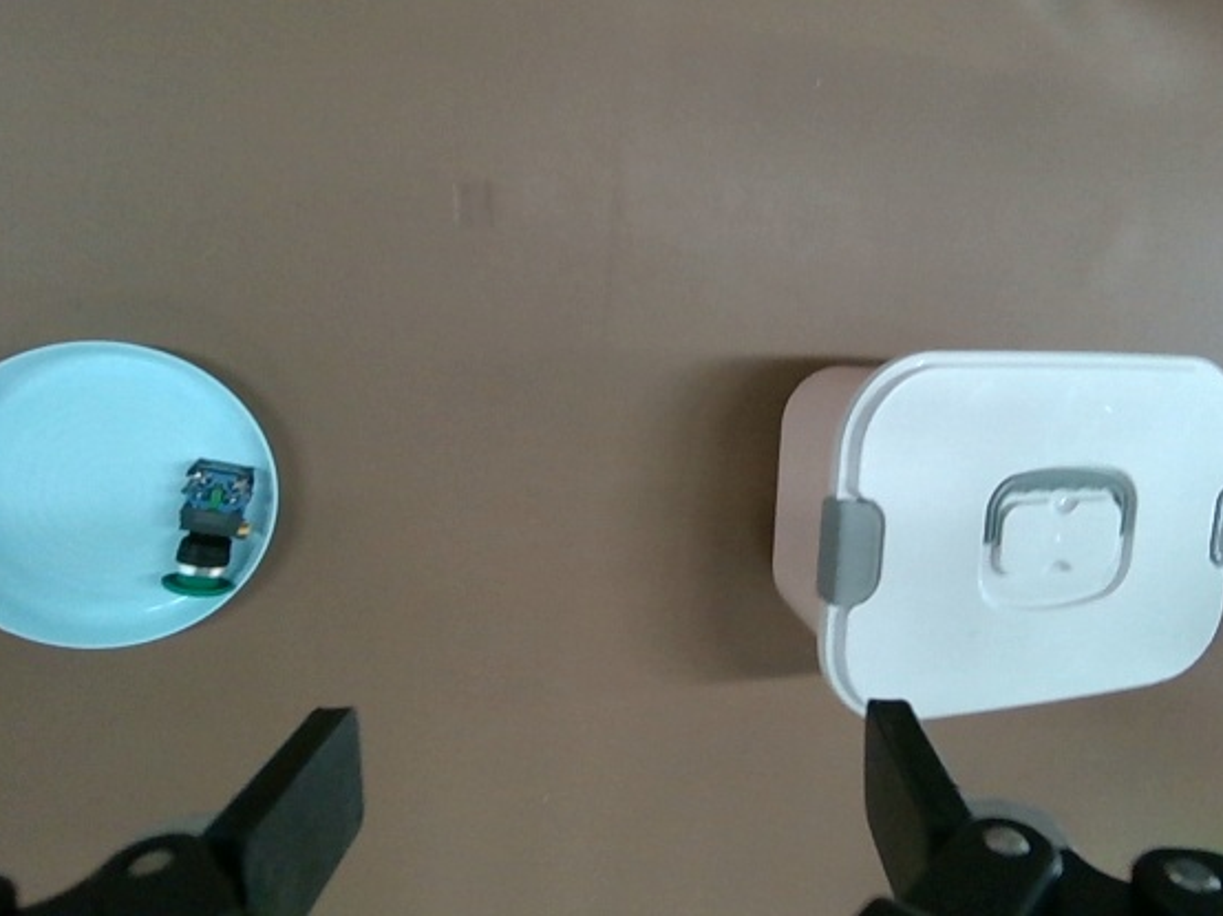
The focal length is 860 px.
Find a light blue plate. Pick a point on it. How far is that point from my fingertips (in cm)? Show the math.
Where the fingertips would meet: pixel (618, 719), depth ~ 16.4 cm
Light blue plate: pixel (78, 431), depth ~ 50.0 cm
Forward = object depth - fingertip depth = 50.0 - 16.4 = 33.6 cm
Right of the fingertips ~ -34.0 cm
Down from the fingertips ~ -4.1 cm
Total distance = sqrt(forward**2 + right**2 + down**2) = sqrt(33.6**2 + (-34.0)**2 + (-4.1)**2) = 48.0 cm
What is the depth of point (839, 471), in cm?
50.1
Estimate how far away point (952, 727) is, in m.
0.74
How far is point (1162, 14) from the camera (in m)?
0.71
